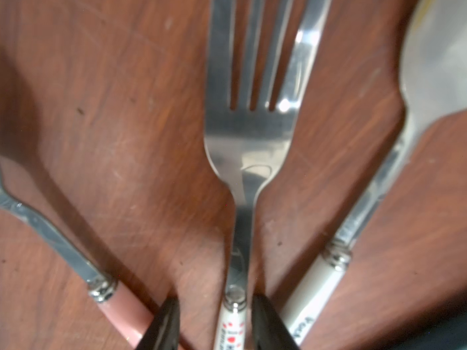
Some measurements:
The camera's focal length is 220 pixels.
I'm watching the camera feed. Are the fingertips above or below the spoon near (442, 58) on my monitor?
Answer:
In the picture, the fingertips are below the spoon near (442, 58).
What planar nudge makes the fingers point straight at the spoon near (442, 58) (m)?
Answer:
Shift 0.05 m right and 0.09 m up.
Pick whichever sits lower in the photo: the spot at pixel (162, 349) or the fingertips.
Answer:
In the photo, the spot at pixel (162, 349) appears lower than the fingertips.
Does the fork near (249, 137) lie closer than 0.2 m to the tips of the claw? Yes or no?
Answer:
yes
